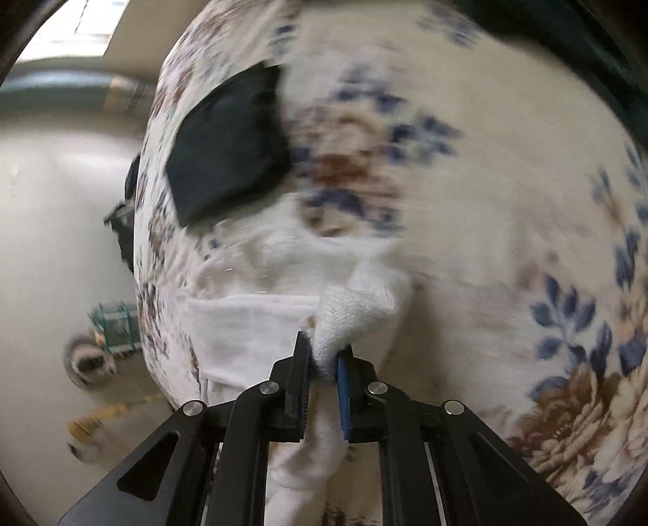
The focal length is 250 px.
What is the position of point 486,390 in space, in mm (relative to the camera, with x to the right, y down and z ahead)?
(151, 114, 182)

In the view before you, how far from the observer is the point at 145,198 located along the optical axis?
2.096ft

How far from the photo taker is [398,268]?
0.215 m

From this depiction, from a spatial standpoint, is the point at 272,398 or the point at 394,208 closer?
the point at 272,398

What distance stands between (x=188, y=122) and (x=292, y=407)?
514mm

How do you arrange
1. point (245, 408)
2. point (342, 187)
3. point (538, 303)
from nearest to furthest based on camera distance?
point (245, 408), point (538, 303), point (342, 187)

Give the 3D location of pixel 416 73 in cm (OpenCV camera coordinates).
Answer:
(8.6, -20.1, 17.2)

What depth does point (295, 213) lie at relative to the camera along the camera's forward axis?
0.921 feet

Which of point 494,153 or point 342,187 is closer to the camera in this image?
point 494,153

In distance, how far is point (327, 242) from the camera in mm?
261

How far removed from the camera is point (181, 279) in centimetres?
46.0

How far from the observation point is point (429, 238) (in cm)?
20.3

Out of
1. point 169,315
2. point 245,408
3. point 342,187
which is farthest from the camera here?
point 169,315

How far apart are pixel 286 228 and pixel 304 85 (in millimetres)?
198

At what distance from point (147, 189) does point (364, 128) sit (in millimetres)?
791

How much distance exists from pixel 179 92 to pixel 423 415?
0.914 meters

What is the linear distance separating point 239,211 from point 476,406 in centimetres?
38.7

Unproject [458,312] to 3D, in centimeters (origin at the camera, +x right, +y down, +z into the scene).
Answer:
(11.2, 3.5, 19.2)

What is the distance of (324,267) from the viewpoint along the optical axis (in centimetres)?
26.5

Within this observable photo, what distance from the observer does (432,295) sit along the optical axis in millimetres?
204

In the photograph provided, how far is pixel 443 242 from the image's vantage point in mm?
197

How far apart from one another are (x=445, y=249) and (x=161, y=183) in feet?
2.348

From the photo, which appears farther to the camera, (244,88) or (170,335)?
(170,335)
